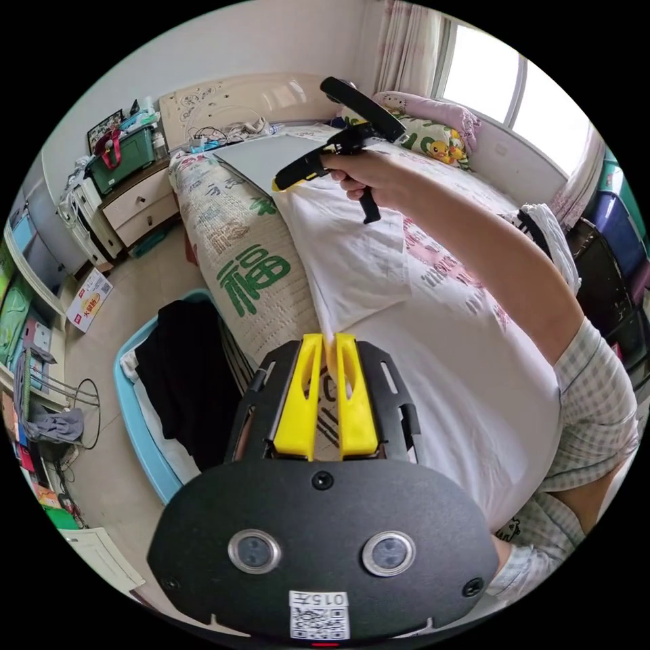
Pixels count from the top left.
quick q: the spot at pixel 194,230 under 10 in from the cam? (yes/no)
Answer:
No.
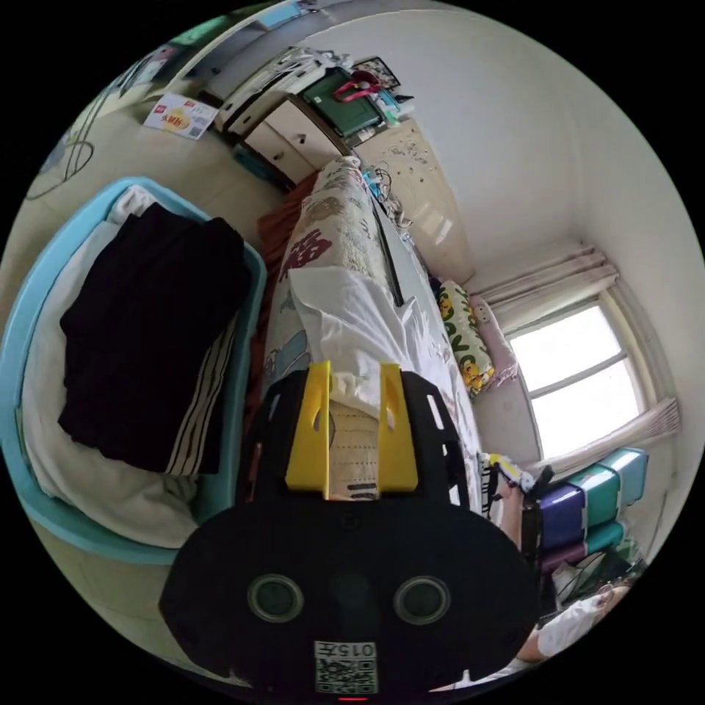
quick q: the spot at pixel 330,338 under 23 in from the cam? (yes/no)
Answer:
Yes.
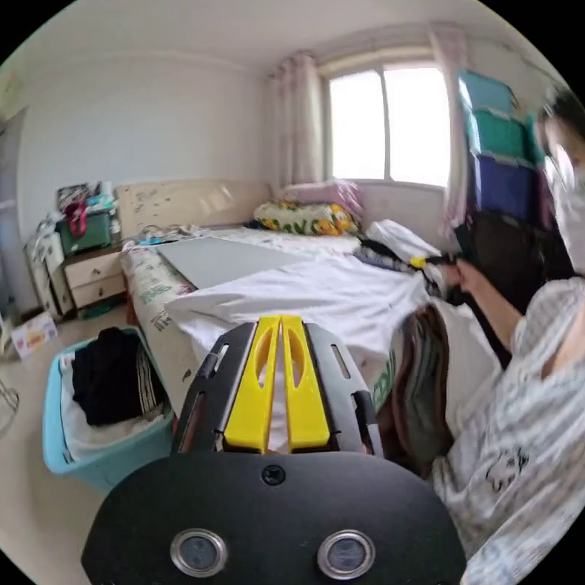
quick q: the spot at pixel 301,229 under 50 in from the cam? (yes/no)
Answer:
No.
